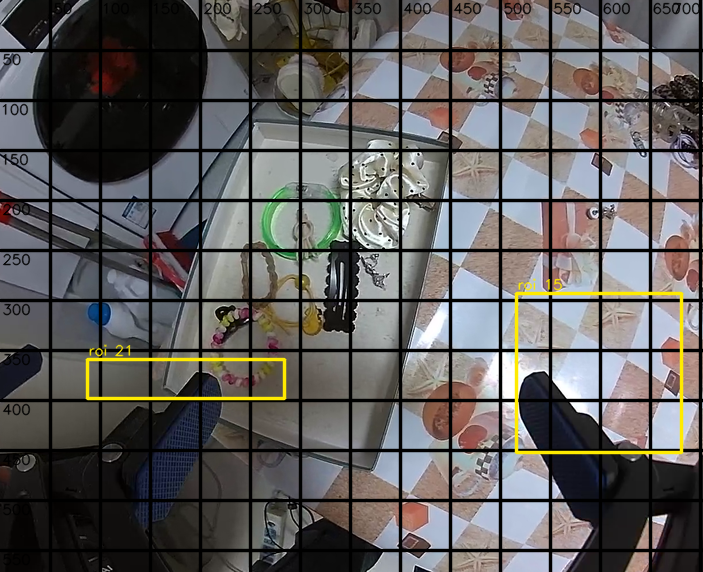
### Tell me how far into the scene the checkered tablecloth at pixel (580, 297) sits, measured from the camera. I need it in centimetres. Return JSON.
{"value_cm": 28.1}

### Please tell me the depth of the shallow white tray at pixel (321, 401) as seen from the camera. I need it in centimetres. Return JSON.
{"value_cm": 30.2}

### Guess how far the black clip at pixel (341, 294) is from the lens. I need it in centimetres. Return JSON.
{"value_cm": 31.1}

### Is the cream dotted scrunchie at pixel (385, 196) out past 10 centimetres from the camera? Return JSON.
{"value": true}

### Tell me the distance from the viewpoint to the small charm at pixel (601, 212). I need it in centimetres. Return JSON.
{"value_cm": 28.9}

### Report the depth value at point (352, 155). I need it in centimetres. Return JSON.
{"value_cm": 34.7}

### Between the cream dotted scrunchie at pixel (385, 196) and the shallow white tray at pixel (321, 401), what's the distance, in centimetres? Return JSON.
{"value_cm": 18.6}

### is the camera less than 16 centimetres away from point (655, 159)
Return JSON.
{"value": false}

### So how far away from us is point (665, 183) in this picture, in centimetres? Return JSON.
{"value_cm": 28.0}

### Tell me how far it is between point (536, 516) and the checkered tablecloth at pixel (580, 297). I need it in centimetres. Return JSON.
{"value_cm": 21.2}

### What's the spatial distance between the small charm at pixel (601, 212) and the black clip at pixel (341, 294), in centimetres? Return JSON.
{"value_cm": 27.4}

